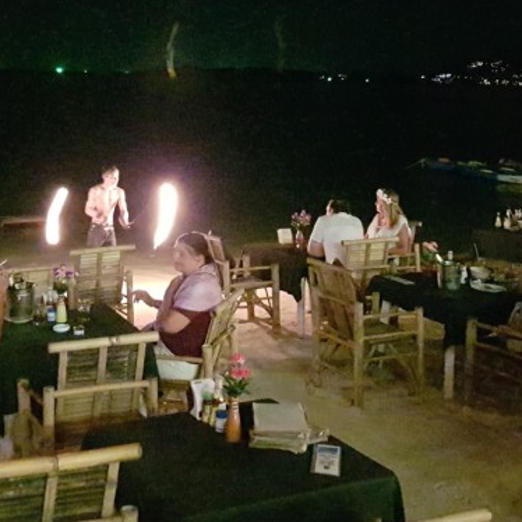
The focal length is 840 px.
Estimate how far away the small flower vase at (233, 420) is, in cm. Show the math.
Edge pixels: (233, 398), (233, 443)
Real size ≈ 17.3 cm
Size in pixels = 443 − 398 = 45 px
Depth = focal length × real size / size in pixels = 840 × 17.3 / 45 = 322.9 cm
